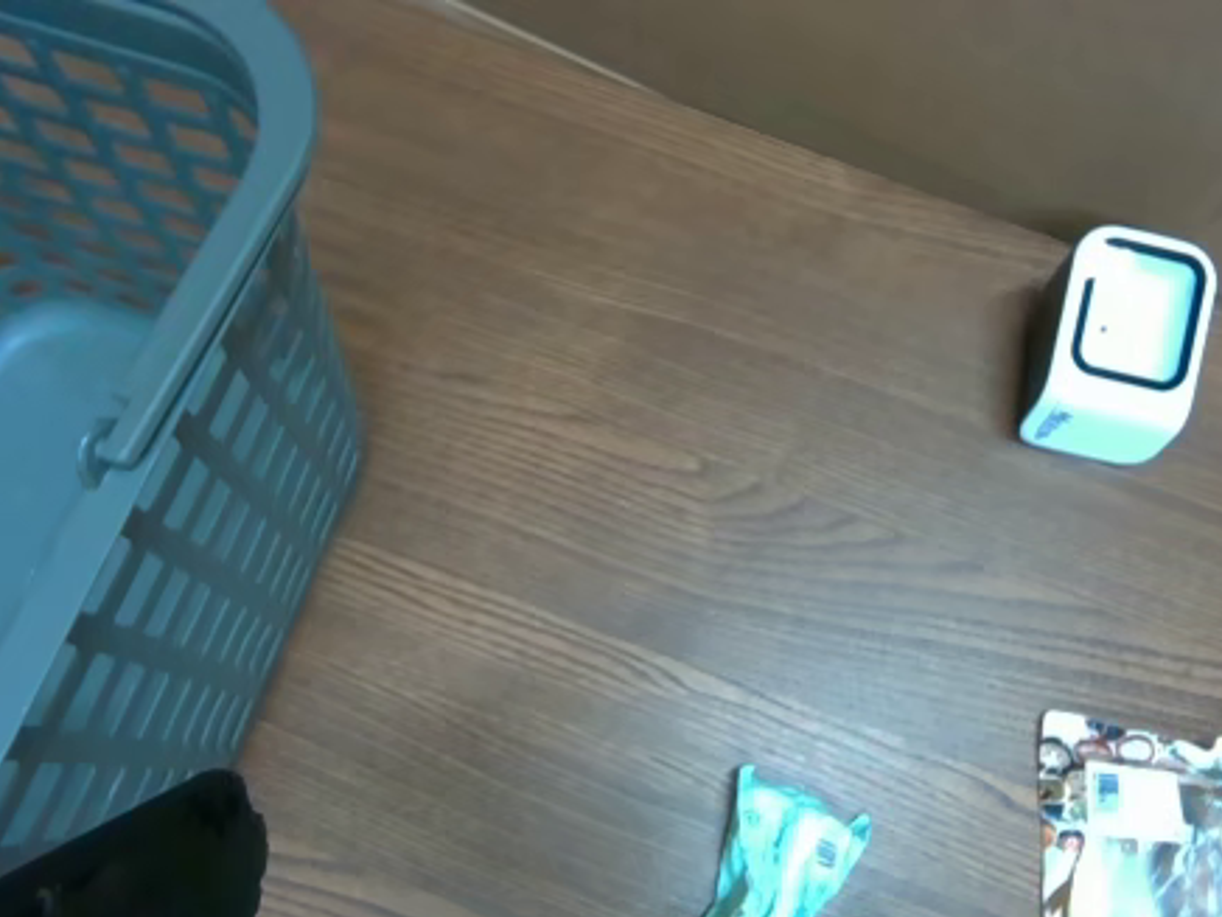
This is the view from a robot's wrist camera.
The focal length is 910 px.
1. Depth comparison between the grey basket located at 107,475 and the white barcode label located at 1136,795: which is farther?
Of the grey basket located at 107,475 and the white barcode label located at 1136,795, the one sitting further away is the white barcode label.
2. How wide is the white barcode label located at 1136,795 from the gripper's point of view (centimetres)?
A grasp on the white barcode label located at 1136,795 requires a jaw opening of about 4.0 cm.
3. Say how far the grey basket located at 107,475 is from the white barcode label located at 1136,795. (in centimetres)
The vector from the grey basket located at 107,475 to the white barcode label located at 1136,795 has a length of 53.0 cm.
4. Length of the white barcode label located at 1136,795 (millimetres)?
Measured along its longest side, the white barcode label located at 1136,795 is about 56 mm.
